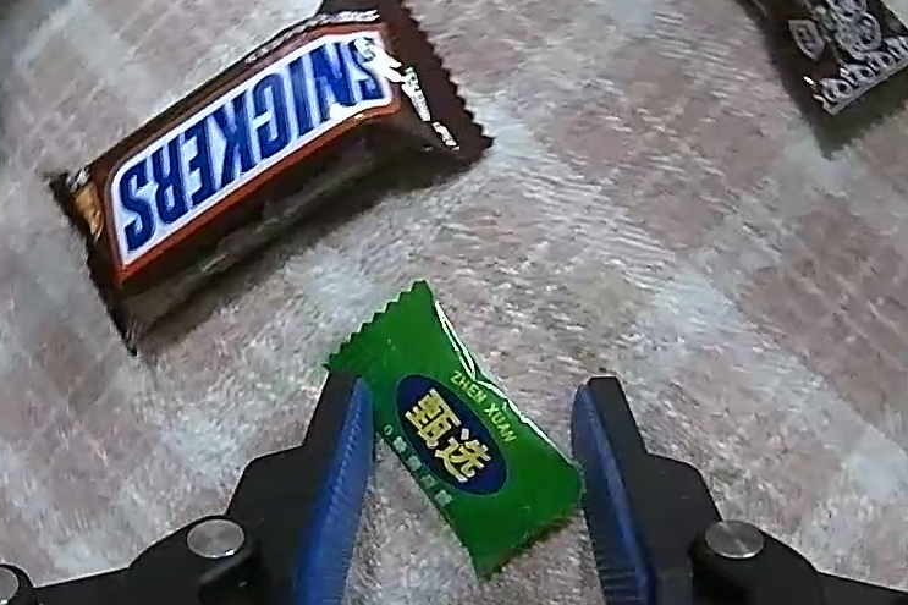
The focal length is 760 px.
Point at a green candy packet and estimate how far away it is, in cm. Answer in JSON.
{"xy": [483, 461], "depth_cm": 12.1}
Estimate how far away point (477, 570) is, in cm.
11.9
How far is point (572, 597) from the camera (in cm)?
11.6
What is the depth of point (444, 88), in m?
0.134
